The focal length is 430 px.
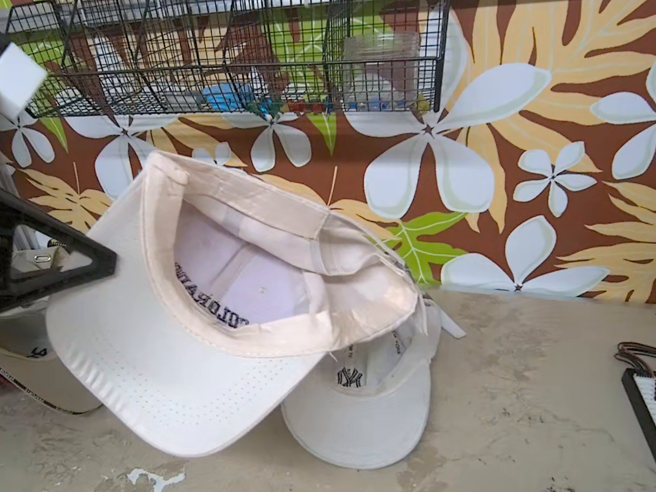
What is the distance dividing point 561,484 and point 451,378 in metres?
0.150

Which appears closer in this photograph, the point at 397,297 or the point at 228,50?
the point at 397,297

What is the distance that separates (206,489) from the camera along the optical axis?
15.89 inches

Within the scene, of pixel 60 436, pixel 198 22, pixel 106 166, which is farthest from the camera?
pixel 106 166

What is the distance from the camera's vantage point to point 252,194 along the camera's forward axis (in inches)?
14.47

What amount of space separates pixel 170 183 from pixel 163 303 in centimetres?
8.1

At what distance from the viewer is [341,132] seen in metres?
0.670

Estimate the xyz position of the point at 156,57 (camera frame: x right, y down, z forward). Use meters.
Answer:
(-0.264, -0.264, 0.676)

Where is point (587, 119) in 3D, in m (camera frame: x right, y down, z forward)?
(0.321, -0.143, 0.597)

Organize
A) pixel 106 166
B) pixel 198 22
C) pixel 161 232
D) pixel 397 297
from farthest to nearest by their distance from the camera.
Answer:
pixel 106 166 → pixel 198 22 → pixel 397 297 → pixel 161 232

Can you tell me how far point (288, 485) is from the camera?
40.8 centimetres

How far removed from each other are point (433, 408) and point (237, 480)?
22.8 centimetres

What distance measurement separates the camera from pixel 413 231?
71.2cm

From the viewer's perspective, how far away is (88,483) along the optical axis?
410 mm

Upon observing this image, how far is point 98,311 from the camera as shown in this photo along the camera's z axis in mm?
288

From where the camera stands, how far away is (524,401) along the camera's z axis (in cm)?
49.5

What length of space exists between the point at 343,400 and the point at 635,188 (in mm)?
466

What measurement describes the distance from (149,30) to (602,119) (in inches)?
24.62

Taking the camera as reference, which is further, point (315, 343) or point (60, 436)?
point (60, 436)

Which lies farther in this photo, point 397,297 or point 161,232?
point 397,297

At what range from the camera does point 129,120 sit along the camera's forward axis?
2.428ft

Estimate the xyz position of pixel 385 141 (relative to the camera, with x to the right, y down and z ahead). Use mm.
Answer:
(79, -138, 662)

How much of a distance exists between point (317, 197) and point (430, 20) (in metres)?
0.274
